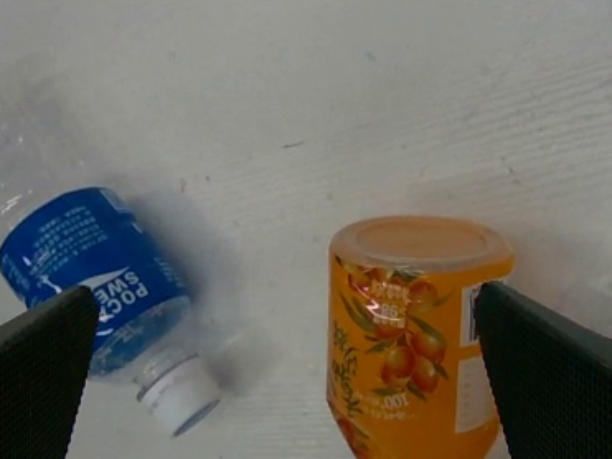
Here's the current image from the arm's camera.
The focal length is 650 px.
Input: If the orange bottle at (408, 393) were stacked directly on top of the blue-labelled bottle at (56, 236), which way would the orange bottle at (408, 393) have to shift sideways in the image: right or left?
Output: left
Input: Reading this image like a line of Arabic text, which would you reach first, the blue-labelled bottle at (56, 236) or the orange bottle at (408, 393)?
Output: the orange bottle
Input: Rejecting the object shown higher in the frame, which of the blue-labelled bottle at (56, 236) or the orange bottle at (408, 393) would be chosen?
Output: the orange bottle
